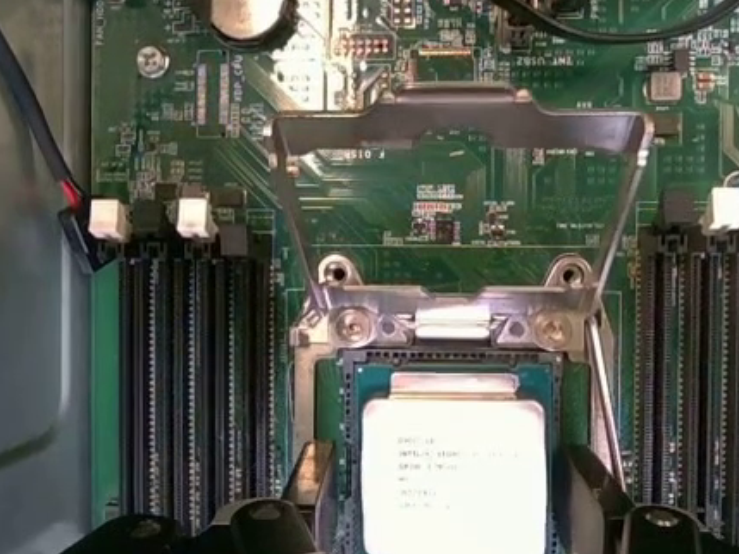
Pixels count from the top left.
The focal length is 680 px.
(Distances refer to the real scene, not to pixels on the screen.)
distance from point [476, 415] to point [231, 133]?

3.5 inches

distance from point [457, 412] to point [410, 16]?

3.7 inches

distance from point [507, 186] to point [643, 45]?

1.8 inches

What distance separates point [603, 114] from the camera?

3.9 inches

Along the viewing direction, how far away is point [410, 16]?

6.4 inches

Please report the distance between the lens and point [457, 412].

6.1 inches

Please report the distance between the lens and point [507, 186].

6.3 inches

